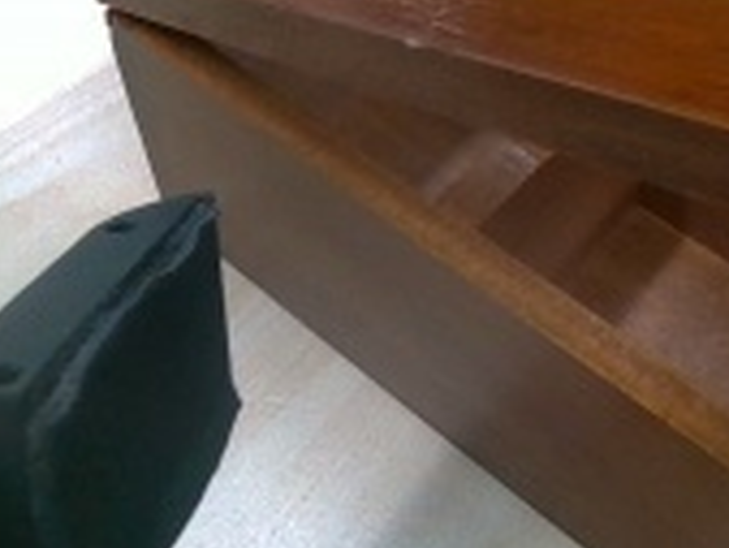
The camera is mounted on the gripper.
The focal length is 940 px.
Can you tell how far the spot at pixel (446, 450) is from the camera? Around 164 mm.
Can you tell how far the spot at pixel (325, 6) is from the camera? Around 101 mm.
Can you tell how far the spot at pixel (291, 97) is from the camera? Around 129 mm.
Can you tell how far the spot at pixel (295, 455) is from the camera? Around 166 mm.
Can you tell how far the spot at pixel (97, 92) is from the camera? Around 211 mm.
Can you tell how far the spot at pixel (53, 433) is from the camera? Around 68 mm.
